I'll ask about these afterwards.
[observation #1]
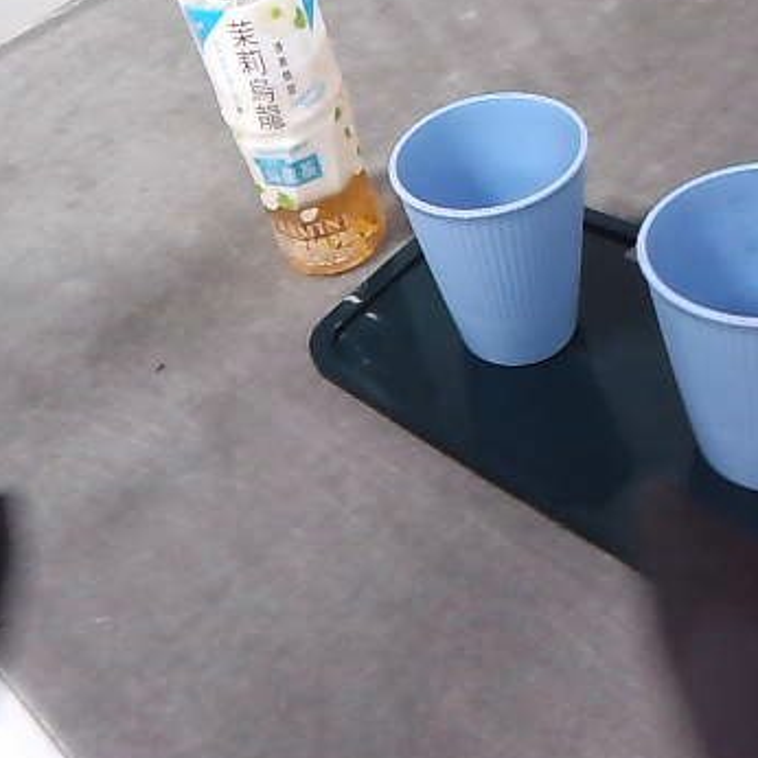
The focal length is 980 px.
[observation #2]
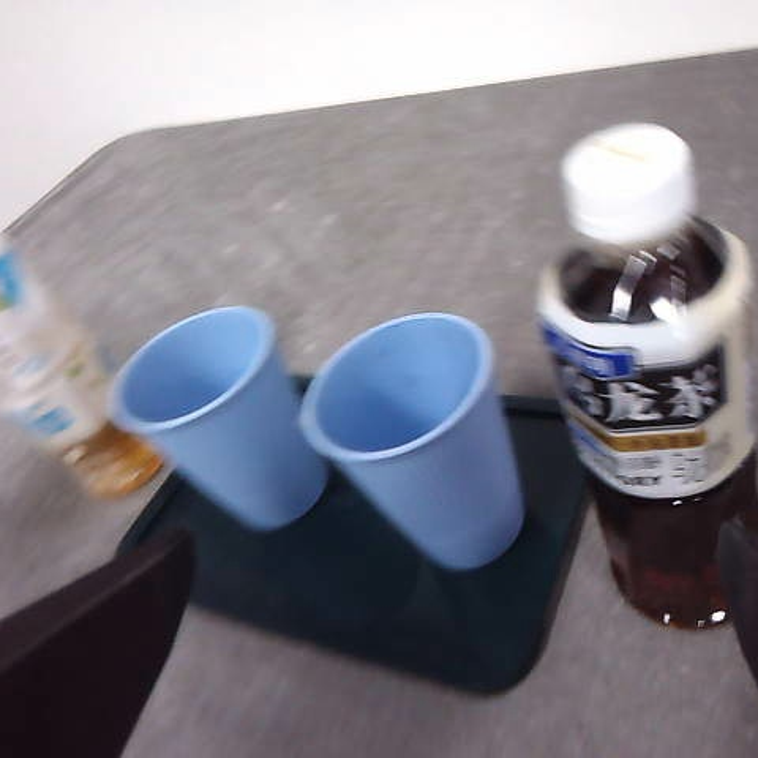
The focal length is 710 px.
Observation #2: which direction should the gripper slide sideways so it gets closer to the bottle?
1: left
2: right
2
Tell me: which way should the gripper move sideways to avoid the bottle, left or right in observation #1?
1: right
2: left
1
